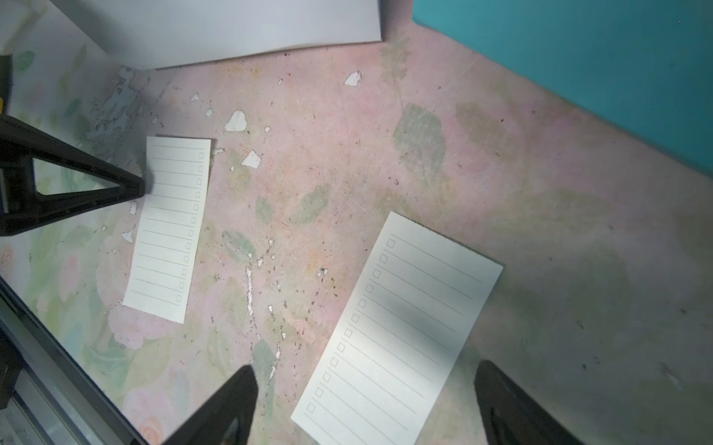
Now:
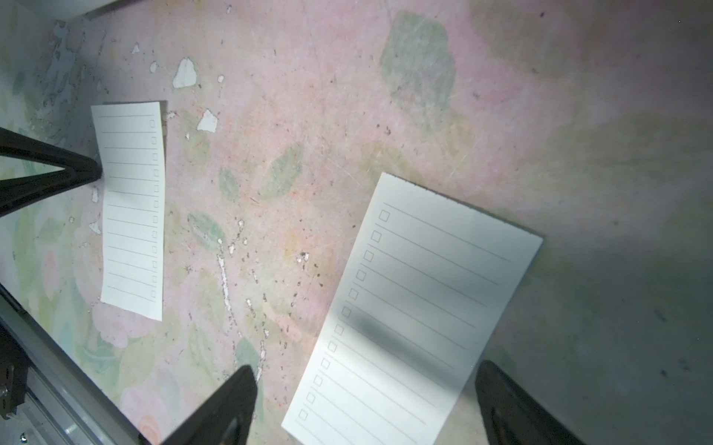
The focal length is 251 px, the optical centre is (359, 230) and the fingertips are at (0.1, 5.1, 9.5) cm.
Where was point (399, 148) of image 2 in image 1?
[404, 195]
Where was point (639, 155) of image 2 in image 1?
[563, 215]
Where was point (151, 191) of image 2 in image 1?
[190, 209]
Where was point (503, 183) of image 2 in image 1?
[476, 226]
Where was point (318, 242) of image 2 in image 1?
[336, 261]
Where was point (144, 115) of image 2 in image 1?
[195, 148]
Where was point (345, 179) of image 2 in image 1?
[362, 214]
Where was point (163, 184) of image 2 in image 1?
[203, 204]
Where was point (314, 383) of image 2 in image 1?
[323, 379]
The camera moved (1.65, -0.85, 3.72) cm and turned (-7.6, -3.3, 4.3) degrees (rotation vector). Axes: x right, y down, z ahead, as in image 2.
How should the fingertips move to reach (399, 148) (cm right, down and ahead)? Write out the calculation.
Match in image 1: (404, 195)
Lens distortion: small
Corrected for the turn = (404, 195) rotated by (7.6, 3.3, -4.3) degrees = (416, 156)
Parallax in x = 416 - 399 = 17 px
Pixels from centre = 416 - 359 = 57 px
Depth = (focal length · move right - pixels from centre · move ahead) / parallax = (251 · 1.65 - 57 · 3.72) / 17 = (414.15 - 212.04) / 17 = 202.11 / 17 = 11.9 cm
Right of the camera ≈ 1.9 cm
Down from the camera ≈ -3.6 cm
Offset = (right, down, depth) - fingertips = (1.9, -3.6, 11.9) - (0.1, 5.1, 9.5) = (1.8, -8.7, 2.4) cm
Between the fingers? no
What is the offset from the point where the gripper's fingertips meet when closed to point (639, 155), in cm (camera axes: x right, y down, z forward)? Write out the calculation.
Match in image 1: (563, 215)
Lens distortion: small
Corrected for the turn = (563, 215) rotated by (7.6, 3.3, -4.3) degrees = (590, 162)
Parallax in x = 590 - 639 = -49 px
Pixels from centre = 590 - 359 = 231 px
Depth = (focal length · move right - pixels from centre · move ahead) / parallax = (251 · 1.65 - 231 · 3.72) / (-49) = (414.15 - 859.32) / (-49) = -445.17 / (-49) = 9.1 cm
Right of the camera = (x - centre x) · depth / focal length = (639 - 359) · 9.1 / 251 = 10.2 cm
Down from the camera = (y - centre y) · depth / focal length = (155 - 230) · 9.1 / 251 = -2.7 cm
Offset = (right, down, depth) - fingertips = (10.2, -2.7, 9.1) - (0.1, 5.1, 9.5) = (10.1, -7.8, -0.4) cm
Between the fingers? no
